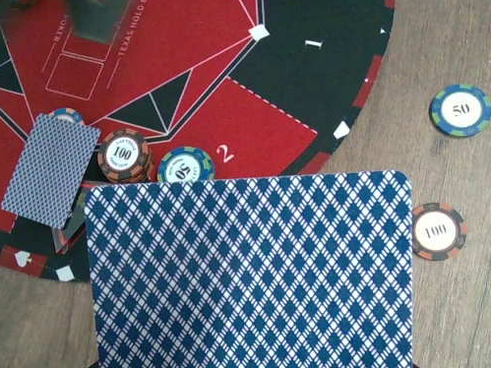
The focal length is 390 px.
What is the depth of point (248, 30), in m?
0.311
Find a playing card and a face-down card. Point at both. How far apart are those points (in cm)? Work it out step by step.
Playing card: pixel (252, 322), depth ≈ 7.3 cm
Face-down card: pixel (51, 167), depth ≈ 30.6 cm
Offset in the image plane ≈ 17.5 cm
Depth offset = 30.6 - 7.3 = 23.3 cm
Straight-line distance = sqrt(offset in the image plane^2 + depth offset^2) = sqrt(17.5^2 + 23.3^2) = 29.1 cm
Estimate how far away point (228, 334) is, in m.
0.073
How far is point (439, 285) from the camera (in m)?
0.258
